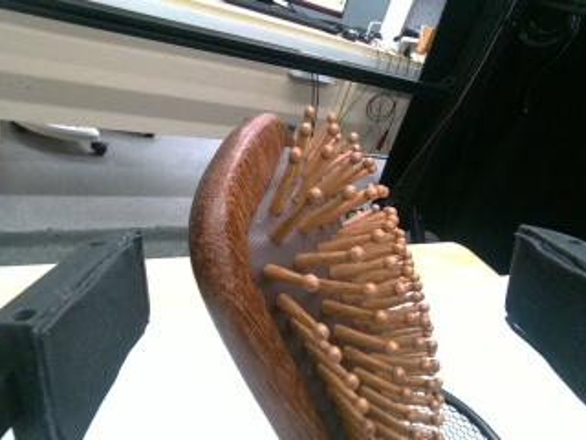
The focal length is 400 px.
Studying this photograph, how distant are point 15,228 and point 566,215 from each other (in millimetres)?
1666

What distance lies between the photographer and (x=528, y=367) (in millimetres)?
380

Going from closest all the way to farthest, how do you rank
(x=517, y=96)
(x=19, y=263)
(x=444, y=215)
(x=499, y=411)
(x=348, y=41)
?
1. (x=499, y=411)
2. (x=19, y=263)
3. (x=517, y=96)
4. (x=348, y=41)
5. (x=444, y=215)

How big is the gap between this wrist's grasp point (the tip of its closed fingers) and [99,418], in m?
0.199

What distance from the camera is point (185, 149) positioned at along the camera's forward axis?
6.423ft

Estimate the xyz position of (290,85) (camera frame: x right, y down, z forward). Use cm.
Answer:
(-1.0, -46.7, 137.8)

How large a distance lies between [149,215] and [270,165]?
4.778 ft

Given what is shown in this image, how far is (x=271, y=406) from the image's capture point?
0.081 meters

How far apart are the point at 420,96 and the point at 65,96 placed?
105.4 cm

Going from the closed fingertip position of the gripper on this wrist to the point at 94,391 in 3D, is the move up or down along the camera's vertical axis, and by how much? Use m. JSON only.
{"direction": "down", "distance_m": 0.023}

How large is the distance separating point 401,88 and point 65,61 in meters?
0.956

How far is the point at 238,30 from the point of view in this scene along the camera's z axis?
117.6 centimetres

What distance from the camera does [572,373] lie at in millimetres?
79

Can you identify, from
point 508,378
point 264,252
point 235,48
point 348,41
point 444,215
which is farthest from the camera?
point 444,215

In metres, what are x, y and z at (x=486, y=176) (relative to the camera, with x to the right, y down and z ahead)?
(0.688, -0.153, 1.422)

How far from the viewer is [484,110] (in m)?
1.320

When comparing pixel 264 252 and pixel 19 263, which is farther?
pixel 19 263

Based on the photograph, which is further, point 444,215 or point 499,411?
point 444,215

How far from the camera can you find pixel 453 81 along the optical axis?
126.1 cm

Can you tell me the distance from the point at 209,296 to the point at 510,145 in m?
1.505

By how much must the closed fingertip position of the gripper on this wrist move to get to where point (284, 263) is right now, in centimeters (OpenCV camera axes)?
(-0.9, 0.0, -4.3)

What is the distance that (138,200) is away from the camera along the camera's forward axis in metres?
1.490

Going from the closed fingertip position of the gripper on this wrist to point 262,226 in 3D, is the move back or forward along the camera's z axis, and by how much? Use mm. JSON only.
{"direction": "back", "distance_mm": 33}

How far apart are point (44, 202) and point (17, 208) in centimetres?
8.3

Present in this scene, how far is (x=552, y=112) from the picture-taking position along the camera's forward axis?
4.034 feet

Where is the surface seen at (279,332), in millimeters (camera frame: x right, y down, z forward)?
(-2, 20, 70)
